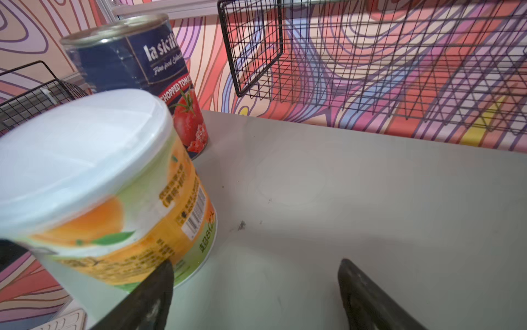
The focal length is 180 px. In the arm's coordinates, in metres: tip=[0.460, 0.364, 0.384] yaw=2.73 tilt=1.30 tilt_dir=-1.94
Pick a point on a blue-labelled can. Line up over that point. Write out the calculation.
Blue-labelled can: pixel (137, 65)
Spot straight below the gripper: (255, 283)
Error right in the image ≈ -0.066 m
Error up in the image ≈ 0.101 m
Image right, in the arm's axes = (cos(yaw), sin(yaw)) = (cos(2.73), sin(2.73)) = (-0.916, 0.400)
Image up, in the arm's axes = (-sin(yaw), cos(yaw)) = (-0.400, -0.916)
Move = error right · image right + error up · image up = -0.066 · (-0.916, 0.400) + 0.101 · (-0.400, -0.916) = (0.020, -0.119) m
Goal = tip + move = (0.460, 0.364) + (0.020, -0.119) = (0.480, 0.245) m
Length of the move = √(0.020² + (-0.119)²) = 0.121 m
Already lined up (within 0.02 m)? 0.121 ≥ 0.02, so no
